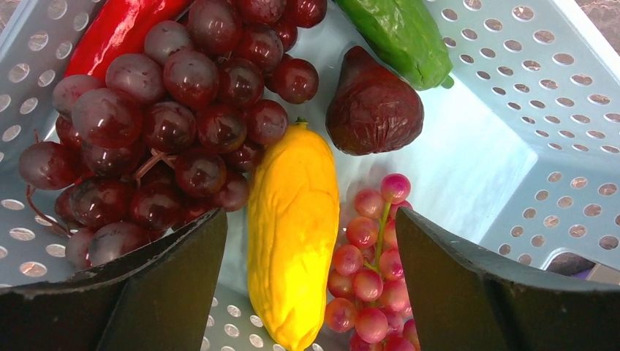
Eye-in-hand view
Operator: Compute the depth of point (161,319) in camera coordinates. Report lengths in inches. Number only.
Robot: 3.4
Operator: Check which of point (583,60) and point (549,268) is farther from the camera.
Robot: point (549,268)
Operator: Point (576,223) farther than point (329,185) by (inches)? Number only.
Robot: 1.4
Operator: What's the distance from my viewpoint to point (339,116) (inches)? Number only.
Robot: 6.2
